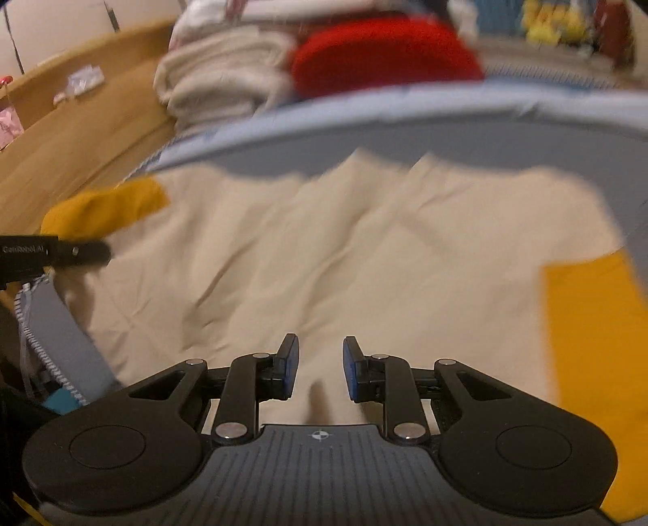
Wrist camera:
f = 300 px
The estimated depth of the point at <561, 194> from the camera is 9.9 inches.
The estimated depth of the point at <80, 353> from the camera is 14.6 inches.
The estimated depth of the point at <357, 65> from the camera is 28.7 inches.
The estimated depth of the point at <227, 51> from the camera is 32.6 inches.
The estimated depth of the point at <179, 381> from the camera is 3.2 inches.
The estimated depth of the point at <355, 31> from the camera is 26.5 inches.
